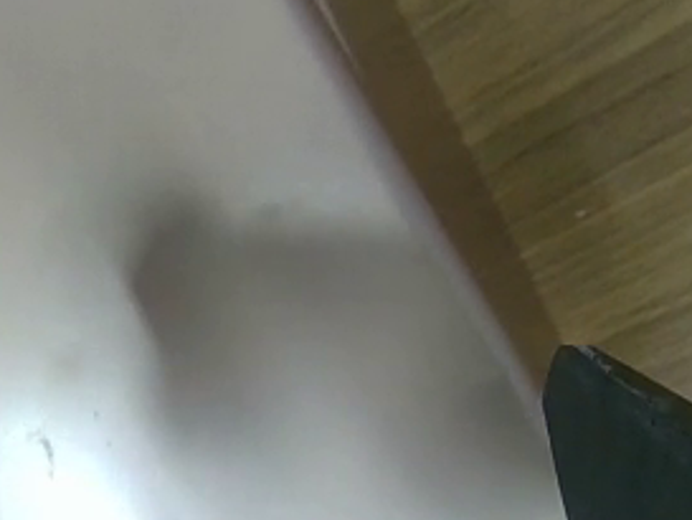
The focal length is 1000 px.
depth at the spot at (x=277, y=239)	17.9 cm
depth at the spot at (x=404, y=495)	17.8 cm
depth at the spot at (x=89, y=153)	18.5 cm
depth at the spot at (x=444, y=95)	25.7 cm
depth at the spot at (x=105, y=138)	18.4 cm
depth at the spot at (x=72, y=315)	18.8 cm
